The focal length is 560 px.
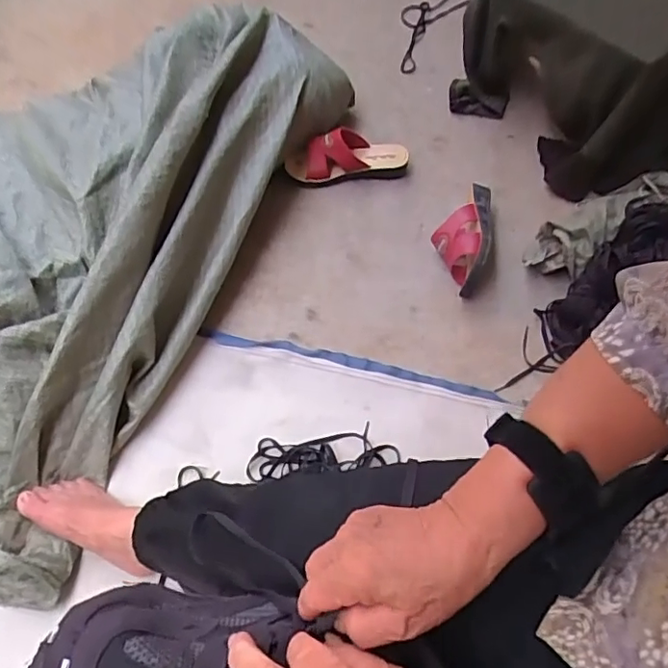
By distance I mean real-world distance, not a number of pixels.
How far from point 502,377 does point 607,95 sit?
0.592m

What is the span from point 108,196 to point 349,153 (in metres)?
0.452

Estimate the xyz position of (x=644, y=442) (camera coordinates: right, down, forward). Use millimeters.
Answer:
(172, 60, 310)

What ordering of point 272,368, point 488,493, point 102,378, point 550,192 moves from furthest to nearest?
1. point 550,192
2. point 272,368
3. point 102,378
4. point 488,493

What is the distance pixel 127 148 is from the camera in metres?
0.937

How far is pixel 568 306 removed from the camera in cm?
89.0

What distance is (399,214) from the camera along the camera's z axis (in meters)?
1.059

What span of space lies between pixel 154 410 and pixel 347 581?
627 mm

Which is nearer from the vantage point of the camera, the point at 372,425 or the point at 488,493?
the point at 488,493

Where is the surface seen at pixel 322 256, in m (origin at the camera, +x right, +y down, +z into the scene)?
(-0.020, -0.139, 1.001)

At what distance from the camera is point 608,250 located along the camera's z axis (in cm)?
86.6

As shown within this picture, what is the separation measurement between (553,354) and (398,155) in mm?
483

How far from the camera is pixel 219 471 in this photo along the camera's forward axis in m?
0.812

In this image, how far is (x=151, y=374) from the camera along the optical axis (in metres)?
0.827

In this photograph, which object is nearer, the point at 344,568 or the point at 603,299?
the point at 344,568

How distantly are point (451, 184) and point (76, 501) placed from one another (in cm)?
89.8

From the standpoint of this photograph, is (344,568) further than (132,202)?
No

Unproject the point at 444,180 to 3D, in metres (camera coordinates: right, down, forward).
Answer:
(0.227, -0.317, 1.154)

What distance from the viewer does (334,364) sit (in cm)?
89.6

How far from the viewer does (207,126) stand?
0.929 m

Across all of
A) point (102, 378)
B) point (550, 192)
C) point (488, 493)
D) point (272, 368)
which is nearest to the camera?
point (488, 493)

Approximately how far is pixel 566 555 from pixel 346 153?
35.55 inches

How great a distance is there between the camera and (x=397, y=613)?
302mm
